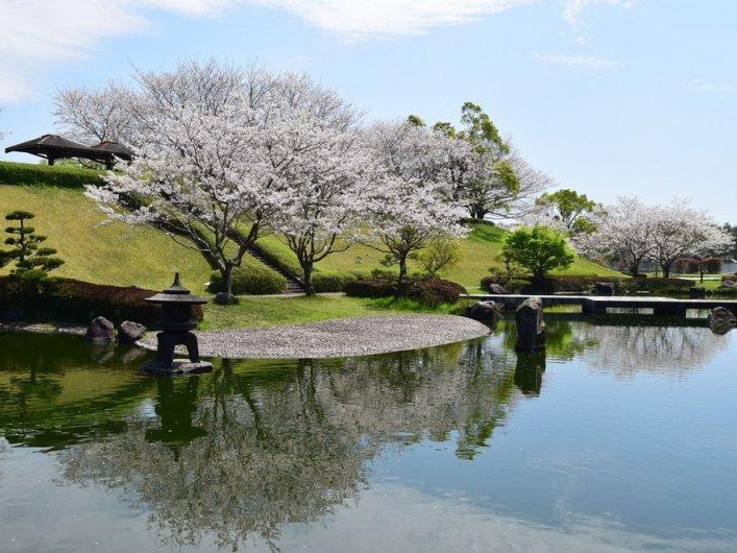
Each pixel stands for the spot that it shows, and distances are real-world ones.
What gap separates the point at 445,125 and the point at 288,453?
72828mm

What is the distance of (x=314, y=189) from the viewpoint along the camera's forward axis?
3708 centimetres

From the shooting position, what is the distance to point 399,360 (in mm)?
21410

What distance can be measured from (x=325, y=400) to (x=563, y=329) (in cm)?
2145

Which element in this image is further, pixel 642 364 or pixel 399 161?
pixel 399 161

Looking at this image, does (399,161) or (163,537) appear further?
(399,161)

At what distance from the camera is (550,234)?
5299cm

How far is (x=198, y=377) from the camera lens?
57.3 ft

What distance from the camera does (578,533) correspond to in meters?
8.27

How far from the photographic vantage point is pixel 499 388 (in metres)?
17.4

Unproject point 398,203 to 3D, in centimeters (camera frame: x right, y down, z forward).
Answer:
(183, -438, 4066)

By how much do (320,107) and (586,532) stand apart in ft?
225

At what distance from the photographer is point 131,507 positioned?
28.2 ft

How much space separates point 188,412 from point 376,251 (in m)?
43.9

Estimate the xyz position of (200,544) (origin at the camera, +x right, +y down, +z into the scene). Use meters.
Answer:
(-1.92, 3.06, 7.65)

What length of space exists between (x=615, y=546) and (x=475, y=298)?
35.0 m

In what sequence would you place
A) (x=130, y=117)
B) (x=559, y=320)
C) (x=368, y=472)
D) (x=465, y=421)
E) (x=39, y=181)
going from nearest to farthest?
(x=368, y=472)
(x=465, y=421)
(x=559, y=320)
(x=39, y=181)
(x=130, y=117)

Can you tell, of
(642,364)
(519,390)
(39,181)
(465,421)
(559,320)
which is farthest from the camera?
(39,181)

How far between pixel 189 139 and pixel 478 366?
17.8 metres

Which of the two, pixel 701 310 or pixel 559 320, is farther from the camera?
pixel 701 310

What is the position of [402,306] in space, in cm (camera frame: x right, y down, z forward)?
(187, 162, 3660)

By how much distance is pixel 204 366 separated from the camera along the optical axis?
1810 centimetres

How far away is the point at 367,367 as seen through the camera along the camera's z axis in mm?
19783
